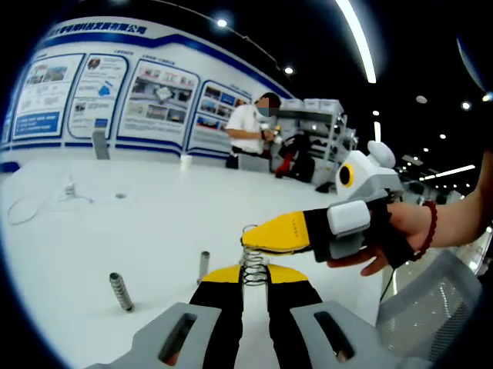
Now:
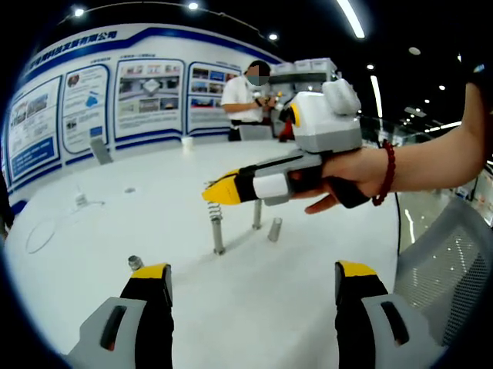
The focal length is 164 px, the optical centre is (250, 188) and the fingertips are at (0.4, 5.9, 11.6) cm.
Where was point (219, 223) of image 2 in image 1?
[208, 257]
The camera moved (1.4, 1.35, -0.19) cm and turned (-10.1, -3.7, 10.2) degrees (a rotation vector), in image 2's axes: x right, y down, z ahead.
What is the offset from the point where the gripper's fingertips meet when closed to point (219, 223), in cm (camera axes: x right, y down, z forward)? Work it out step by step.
Match in image 1: (208, 257)
Lens distortion: too large to triangulate
Depth ~ 20.0 cm
Right of the camera = (x - centre x) * depth / focal length = (219 - 250) * 20.0 / 164 = -3.8 cm
Down from the camera = (y - centre y) * depth / focal length = (223 - 188) * 20.0 / 164 = 4.3 cm
Offset = (right, down, depth) - fingertips = (-3.8, 4.3, 20.0) - (0.4, 5.9, 11.6) = (-4.2, -1.6, 8.4) cm
Between the fingers? no
